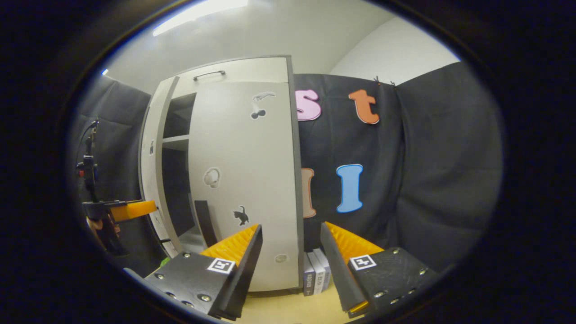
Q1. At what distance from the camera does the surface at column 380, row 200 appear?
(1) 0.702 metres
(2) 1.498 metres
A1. (1) 0.702 metres

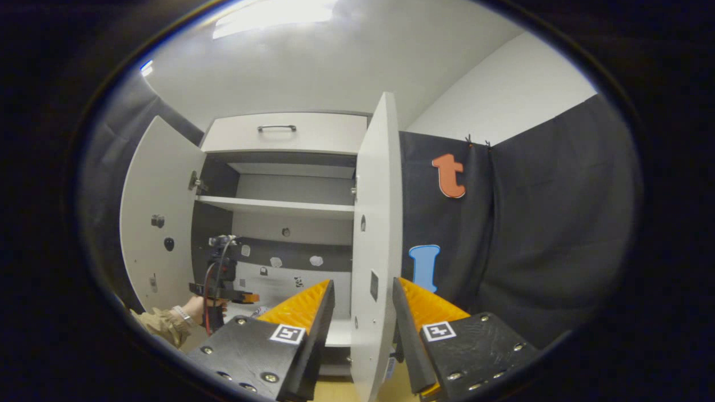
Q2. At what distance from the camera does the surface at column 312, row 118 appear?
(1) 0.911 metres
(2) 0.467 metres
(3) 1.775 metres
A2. (2) 0.467 metres

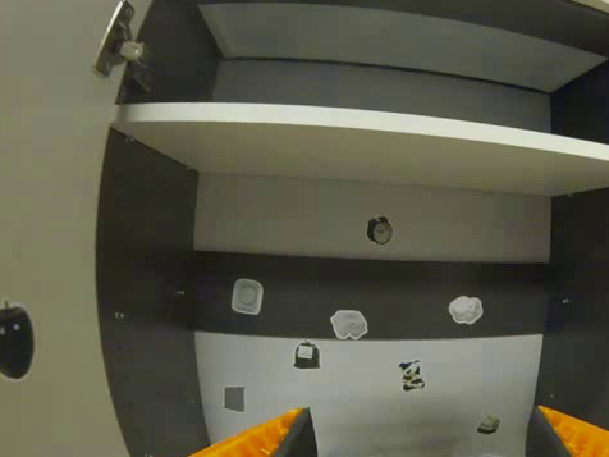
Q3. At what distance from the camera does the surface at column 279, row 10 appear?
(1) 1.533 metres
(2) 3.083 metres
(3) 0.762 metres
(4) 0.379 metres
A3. (4) 0.379 metres

